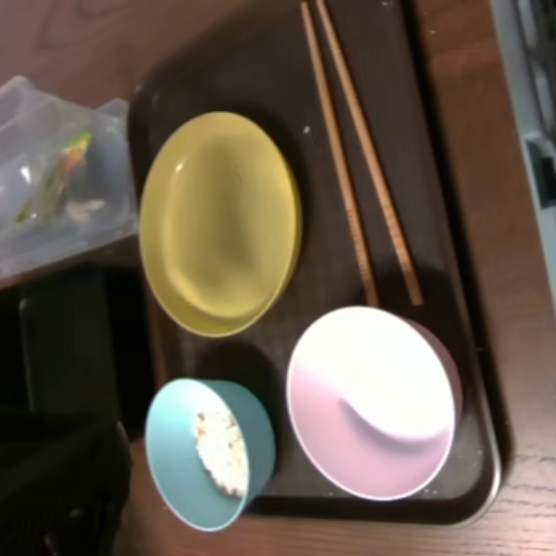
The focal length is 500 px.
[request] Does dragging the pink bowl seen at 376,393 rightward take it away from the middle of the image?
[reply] yes
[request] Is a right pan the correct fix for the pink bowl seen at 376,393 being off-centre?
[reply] yes
